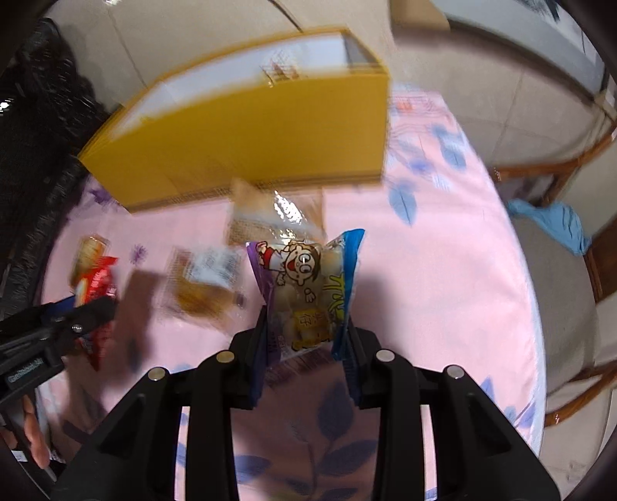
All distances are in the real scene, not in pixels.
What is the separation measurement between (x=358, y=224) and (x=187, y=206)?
0.19 metres

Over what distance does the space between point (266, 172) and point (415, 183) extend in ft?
0.48

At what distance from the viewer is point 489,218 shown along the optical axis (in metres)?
0.18

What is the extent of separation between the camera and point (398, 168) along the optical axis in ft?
0.74

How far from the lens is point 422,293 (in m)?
0.17

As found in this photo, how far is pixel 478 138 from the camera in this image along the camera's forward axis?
42.1cm

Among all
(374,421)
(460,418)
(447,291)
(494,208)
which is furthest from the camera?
(494,208)

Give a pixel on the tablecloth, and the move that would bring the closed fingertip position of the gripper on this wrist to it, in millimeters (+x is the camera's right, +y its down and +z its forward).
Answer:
(443,289), offset (106, -7, 34)

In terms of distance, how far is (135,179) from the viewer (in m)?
0.20

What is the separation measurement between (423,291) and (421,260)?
0.03 metres

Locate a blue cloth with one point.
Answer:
(551, 223)

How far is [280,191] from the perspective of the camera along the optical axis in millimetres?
230

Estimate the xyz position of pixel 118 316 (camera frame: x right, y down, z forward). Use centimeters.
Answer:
(-20.9, 7.1, 19.5)

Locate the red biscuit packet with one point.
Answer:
(96, 292)

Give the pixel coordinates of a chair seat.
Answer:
(558, 328)

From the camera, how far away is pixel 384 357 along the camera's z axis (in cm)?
7.3

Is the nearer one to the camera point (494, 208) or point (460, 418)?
point (460, 418)

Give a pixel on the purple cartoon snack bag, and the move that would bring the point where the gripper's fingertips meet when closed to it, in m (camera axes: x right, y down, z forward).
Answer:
(308, 289), offset (0.000, -0.020, -0.023)

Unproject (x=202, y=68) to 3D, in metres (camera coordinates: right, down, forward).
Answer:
(-0.170, -0.300, 0.272)

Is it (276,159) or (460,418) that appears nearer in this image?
(460,418)

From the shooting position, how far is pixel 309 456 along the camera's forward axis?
121 millimetres

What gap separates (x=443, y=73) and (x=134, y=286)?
0.60 m
